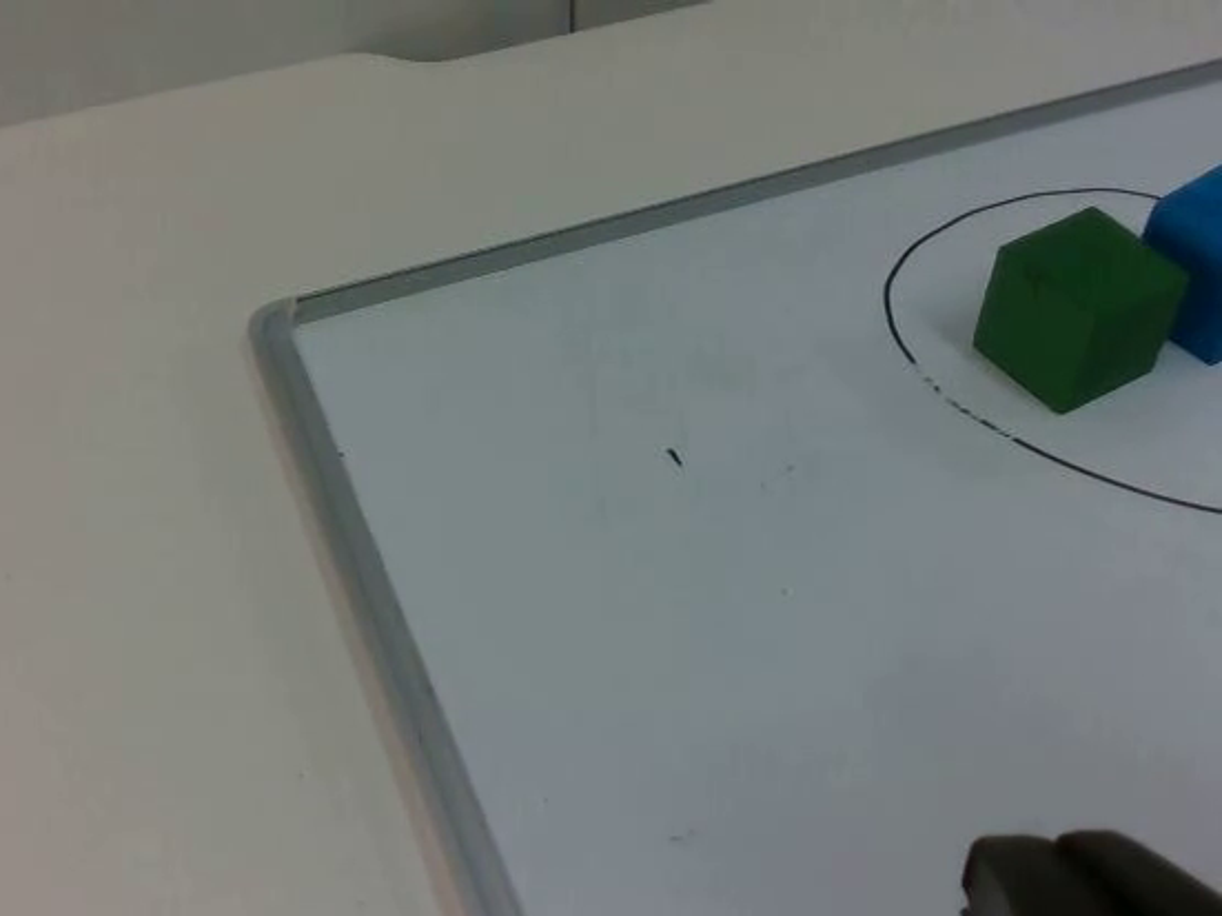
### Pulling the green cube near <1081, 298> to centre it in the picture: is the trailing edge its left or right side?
right

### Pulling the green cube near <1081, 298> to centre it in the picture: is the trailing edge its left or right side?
right

